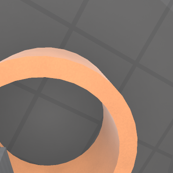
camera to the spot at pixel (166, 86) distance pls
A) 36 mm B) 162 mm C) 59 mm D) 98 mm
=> B) 162 mm
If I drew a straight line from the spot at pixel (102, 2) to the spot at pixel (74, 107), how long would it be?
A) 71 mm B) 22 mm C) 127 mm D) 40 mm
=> A) 71 mm
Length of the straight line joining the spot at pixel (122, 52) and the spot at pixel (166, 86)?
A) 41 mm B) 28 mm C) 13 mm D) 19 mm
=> A) 41 mm
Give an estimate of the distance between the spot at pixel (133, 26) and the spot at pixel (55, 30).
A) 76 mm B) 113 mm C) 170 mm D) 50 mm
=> D) 50 mm
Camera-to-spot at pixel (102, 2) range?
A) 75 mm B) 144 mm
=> B) 144 mm
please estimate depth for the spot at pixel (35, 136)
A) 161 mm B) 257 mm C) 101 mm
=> A) 161 mm
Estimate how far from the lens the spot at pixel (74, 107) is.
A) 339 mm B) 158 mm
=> B) 158 mm
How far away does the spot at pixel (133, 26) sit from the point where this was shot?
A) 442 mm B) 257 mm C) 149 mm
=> C) 149 mm
